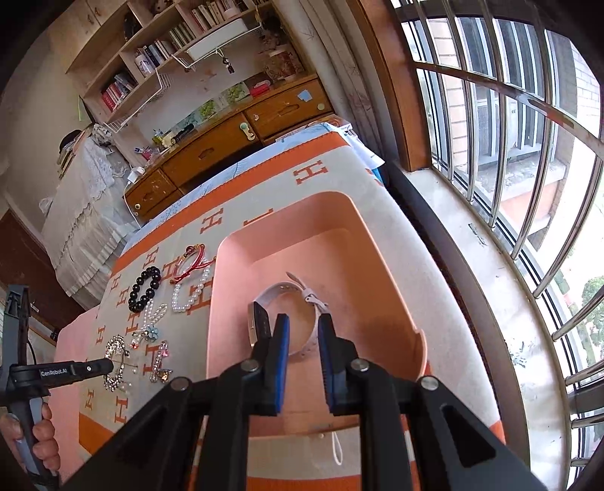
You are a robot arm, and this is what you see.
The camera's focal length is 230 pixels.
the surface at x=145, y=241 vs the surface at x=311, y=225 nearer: The surface at x=311, y=225
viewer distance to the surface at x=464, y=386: 4 in
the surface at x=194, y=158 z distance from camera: 36 in
